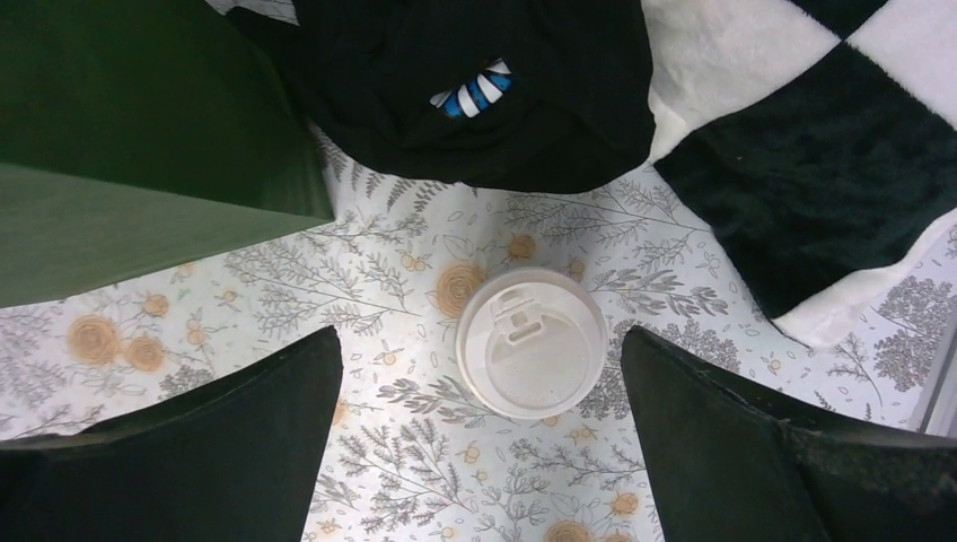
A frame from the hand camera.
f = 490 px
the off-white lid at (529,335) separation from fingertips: 0.129 m
